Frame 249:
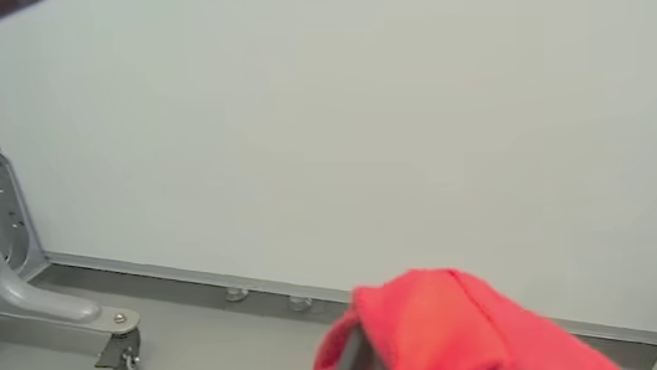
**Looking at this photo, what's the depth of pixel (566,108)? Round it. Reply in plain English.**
It's 64 cm away.

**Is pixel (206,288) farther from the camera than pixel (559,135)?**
Yes.

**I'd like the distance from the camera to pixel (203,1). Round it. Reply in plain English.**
It's about 71 cm away.

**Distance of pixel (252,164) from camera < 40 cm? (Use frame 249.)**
No.

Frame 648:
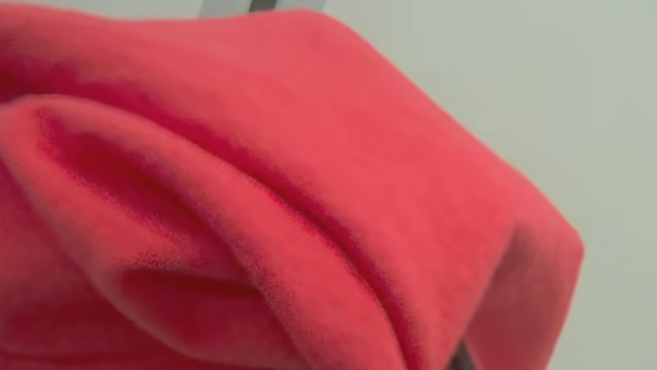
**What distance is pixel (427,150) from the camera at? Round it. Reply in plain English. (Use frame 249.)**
I'd estimate 70 cm.

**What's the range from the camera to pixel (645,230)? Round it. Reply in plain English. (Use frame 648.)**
About 69 cm from the camera.

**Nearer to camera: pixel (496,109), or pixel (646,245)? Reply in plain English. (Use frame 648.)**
Pixel (496,109), by the look of it.

